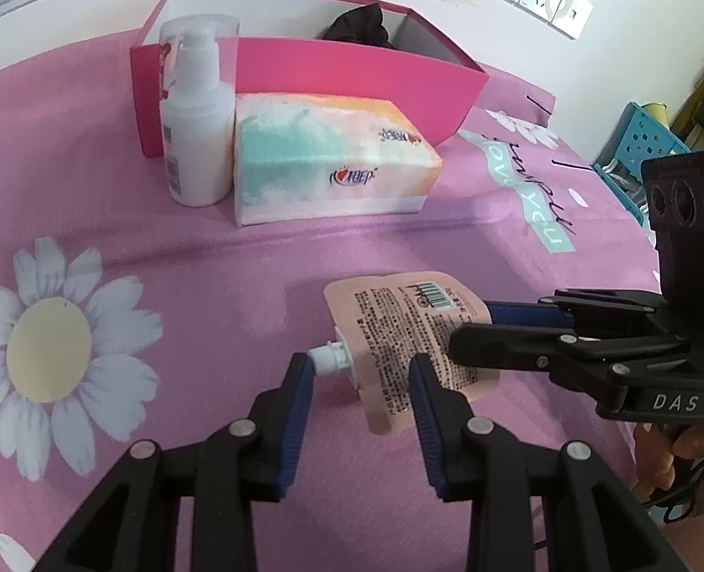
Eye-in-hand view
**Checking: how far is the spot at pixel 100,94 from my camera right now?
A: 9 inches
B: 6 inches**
A

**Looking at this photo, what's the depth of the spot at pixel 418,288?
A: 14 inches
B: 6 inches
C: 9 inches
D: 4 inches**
B

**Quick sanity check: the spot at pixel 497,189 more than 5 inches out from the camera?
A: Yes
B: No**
A

